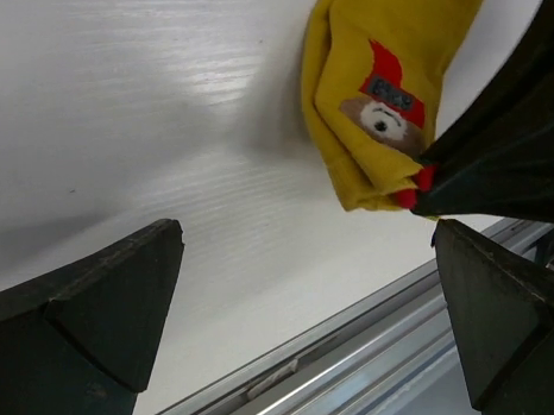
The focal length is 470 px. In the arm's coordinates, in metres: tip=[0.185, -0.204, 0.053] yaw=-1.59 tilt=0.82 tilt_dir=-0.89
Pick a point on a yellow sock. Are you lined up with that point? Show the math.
Yellow sock: at (395, 11)
Where the gripper would land, going straight down: (232, 179)
Error right in the image ≈ 0.078 m
Error up in the image ≈ 0.061 m
Image right, in the arm's axes = (cos(yaw), sin(yaw)) = (cos(-1.59), sin(-1.59)) = (-0.019, -1.000)
Image up, in the arm's axes = (-sin(yaw), cos(yaw)) = (1.000, -0.019)
Move = error right * image right + error up * image up = 0.078 * (-0.019, -1.000) + 0.061 * (1.000, -0.019) = (0.060, -0.079) m
Target = tip + move = (0.185, -0.204) + (0.060, -0.079) = (0.245, -0.283) m
Length of the move = sqrt(0.060^2 + (-0.079)^2) = 0.099 m
Lined up (within 0.02 m)? 0.099 >= 0.02, so no
